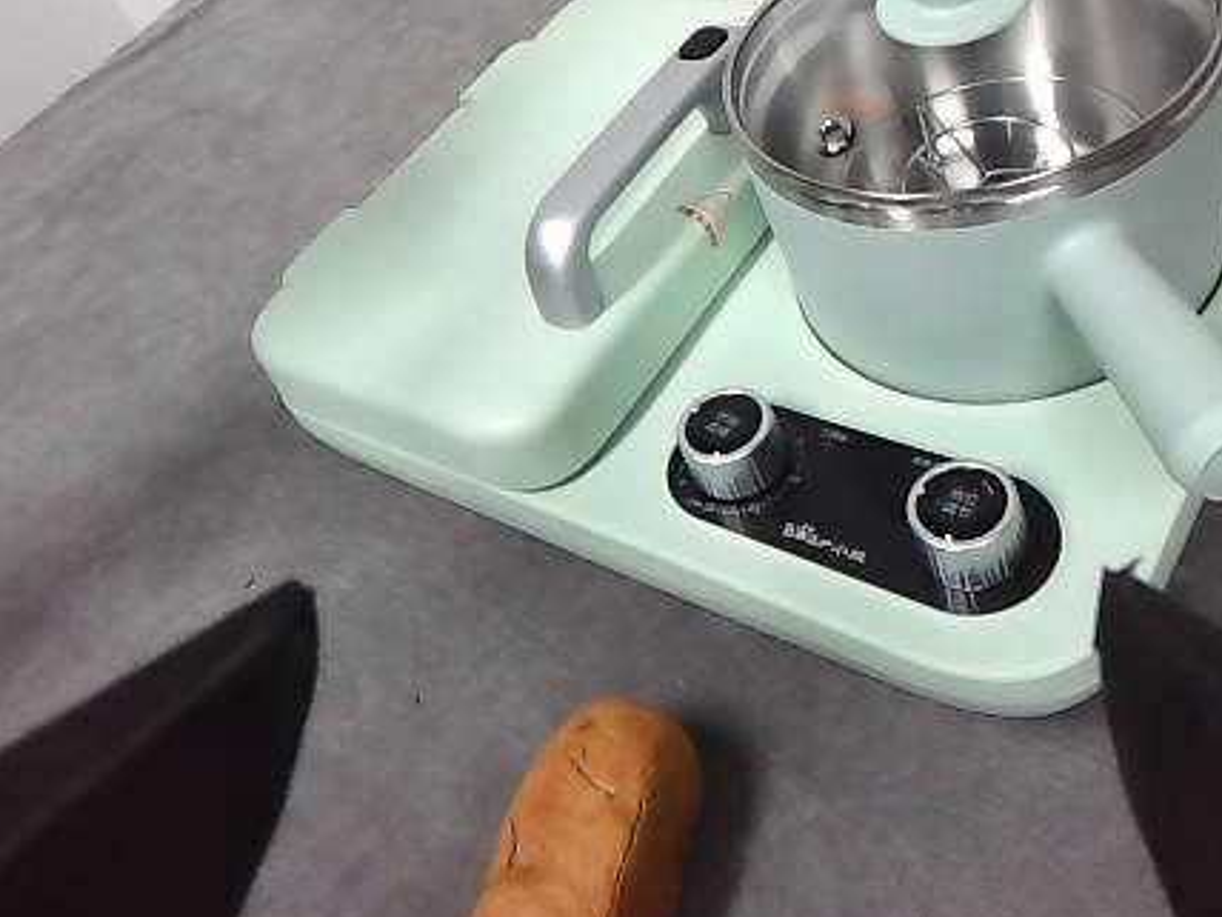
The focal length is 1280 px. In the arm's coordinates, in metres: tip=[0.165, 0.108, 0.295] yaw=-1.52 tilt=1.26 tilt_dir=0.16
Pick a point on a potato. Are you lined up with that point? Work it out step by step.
Potato: at (589, 844)
Where the gripper would land, going straight down: below the image
Gap right in the image ≈ -0.111 m
Gap up in the image ≈ 0.107 m
Image right, in the arm's axes = (cos(yaw), sin(yaw)) = (cos(-1.52), sin(-1.52)) = (0.051, -0.999)
Image up, in the arm's axes = (-sin(yaw), cos(yaw)) = (0.999, 0.051)
Move = gap right × image right + gap up × image up = -0.111 × (0.051, -0.999) + 0.107 × (0.999, 0.051) = (0.101, 0.116) m
New position = tip + move = (0.165, 0.108) + (0.101, 0.116) = (0.266, 0.224) m
Distance to move = √(0.101² + 0.116²) = 0.154 m
Lined up (within 0.02 m)? 0.154 ≥ 0.02, so no
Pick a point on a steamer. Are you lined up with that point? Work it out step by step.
Steamer: at (1000, 212)
Where the gripper would land, going straight down: below the image
Gap right in the image ≈ 0.043 m
Gap up in the image ≈ 0.220 m
Image right, in the arm's axes = (cos(yaw), sin(yaw)) = (cos(-1.52), sin(-1.52)) = (0.051, -0.999)
Image up, in the arm's axes = (-sin(yaw), cos(yaw)) = (0.999, 0.051)
Move = gap right × image right + gap up × image up = 0.043 × (0.051, -0.999) + 0.220 × (0.999, 0.051) = (0.222, -0.032) m
New position = tip + move = (0.165, 0.108) + (0.222, -0.032) = (0.387, 0.076) m
Distance to move = √(0.222² + (-0.032)²) = 0.224 m
Lined up (within 0.02 m)? 0.224 ≥ 0.02, so no
